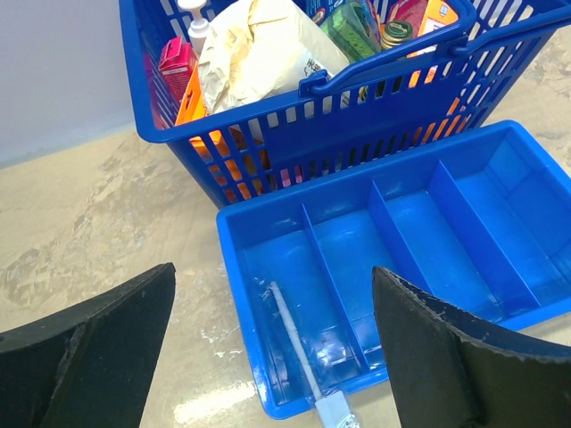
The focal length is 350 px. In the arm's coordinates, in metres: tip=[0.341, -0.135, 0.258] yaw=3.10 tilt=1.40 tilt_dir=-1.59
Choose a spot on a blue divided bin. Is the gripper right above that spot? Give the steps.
Blue divided bin: at (465, 213)
Where the gripper would land: (301, 352)
Gap right in the picture ≈ 0.179 m
Gap up in the picture ≈ 0.142 m
Picture right, in the arm's axes = (cos(yaw), sin(yaw)) = (cos(3.10), sin(3.10)) = (-0.999, 0.042)
Picture up, in the arm's axes = (-sin(yaw), cos(yaw)) = (-0.042, -0.999)
Move = gap right · picture right + gap up · picture up = 0.179 · (-0.999, 0.042) + 0.142 · (-0.042, -0.999) = (-0.185, -0.134) m
Target = tip + move = (0.341, -0.135) + (-0.185, -0.134) = (0.156, -0.269) m
Length of the move = √((-0.185)² + (-0.134)²) = 0.228 m
Lined up (within 0.02 m)? 0.228 ≥ 0.02, so no
